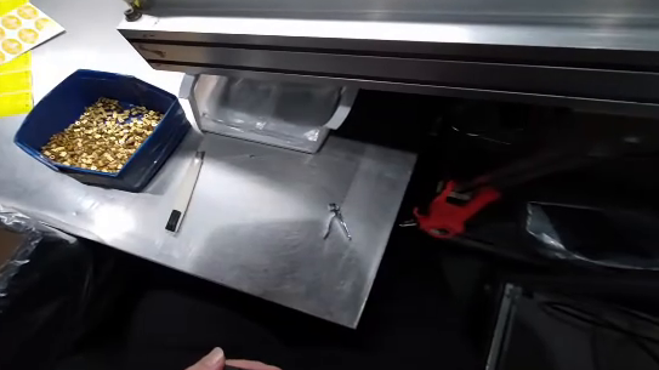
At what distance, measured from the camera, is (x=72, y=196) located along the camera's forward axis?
1.445 ft

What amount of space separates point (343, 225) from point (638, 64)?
31.6cm

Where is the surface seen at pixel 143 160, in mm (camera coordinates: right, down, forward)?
(-212, -35, 407)

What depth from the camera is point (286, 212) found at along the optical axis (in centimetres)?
48.4

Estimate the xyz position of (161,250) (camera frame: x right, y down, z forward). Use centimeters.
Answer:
(-20.2, 10.6, 44.4)

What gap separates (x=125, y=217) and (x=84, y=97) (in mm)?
220

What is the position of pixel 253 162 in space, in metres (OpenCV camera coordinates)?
(-0.101, -0.038, 0.497)

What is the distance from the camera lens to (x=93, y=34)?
1.688ft

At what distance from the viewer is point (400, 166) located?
0.527m

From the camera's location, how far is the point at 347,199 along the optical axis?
49.9cm

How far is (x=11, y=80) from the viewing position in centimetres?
45.9

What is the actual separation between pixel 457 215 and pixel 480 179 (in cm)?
8.0

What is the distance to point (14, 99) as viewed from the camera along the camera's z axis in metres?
0.451

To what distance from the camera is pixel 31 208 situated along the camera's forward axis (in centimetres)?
42.4

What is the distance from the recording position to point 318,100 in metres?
0.523

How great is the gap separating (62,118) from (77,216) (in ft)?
0.555

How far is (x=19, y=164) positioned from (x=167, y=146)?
0.682ft

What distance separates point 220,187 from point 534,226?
526mm
